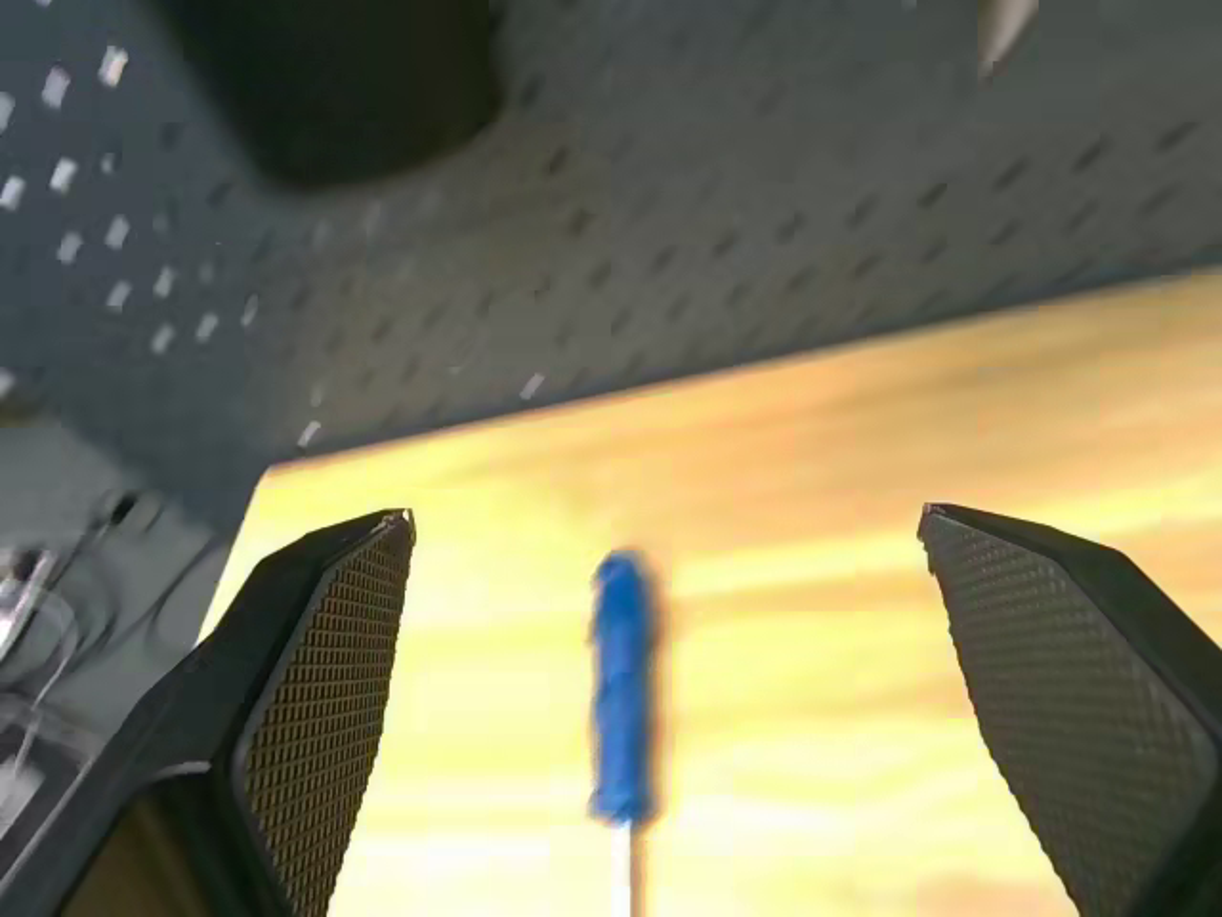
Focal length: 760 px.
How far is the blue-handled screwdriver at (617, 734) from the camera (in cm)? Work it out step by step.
True span ≈ 1.7 cm
Opposite edges: (599, 734), (650, 734)
Span in the image = 650 - 599 = 51 px
Distance = focal length × true span / span in the image = 760 × 1.7 / 51 = 25.3 cm
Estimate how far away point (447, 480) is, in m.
0.362
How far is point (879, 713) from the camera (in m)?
0.229
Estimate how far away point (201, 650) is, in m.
0.068
